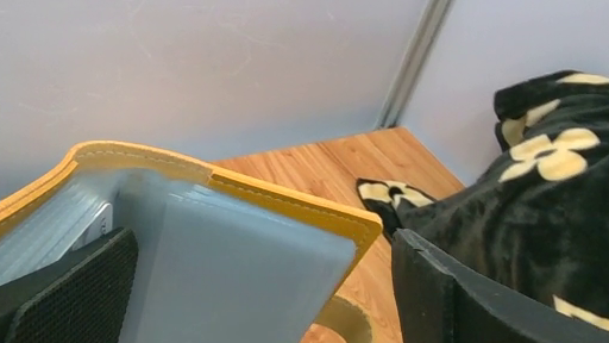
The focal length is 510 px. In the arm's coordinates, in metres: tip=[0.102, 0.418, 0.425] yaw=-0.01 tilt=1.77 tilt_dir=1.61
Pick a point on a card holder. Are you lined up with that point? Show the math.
Card holder: pixel (253, 249)
Spot straight below the gripper: (261, 242)
Gap right in the picture ≈ -0.002 m
Gap up in the picture ≈ -0.002 m
Picture right, in the arm's axes = (cos(yaw), sin(yaw)) = (cos(-0.01), sin(-0.01)) = (1.000, -0.010)
Picture up, in the arm's axes = (-sin(yaw), cos(yaw)) = (0.010, 1.000)
Move = gap right · picture right + gap up · picture up = -0.002 · (1.000, -0.010) + (-0.002) · (0.010, 1.000) = (-0.002, -0.002) m
New position = tip + move = (0.102, 0.418) + (-0.002, -0.002) = (0.100, 0.416) m
Length of the move = √((-0.002)² + (-0.002)²) = 0.003 m
Lined up (within 0.02 m)? 0.003 < 0.02, so yes
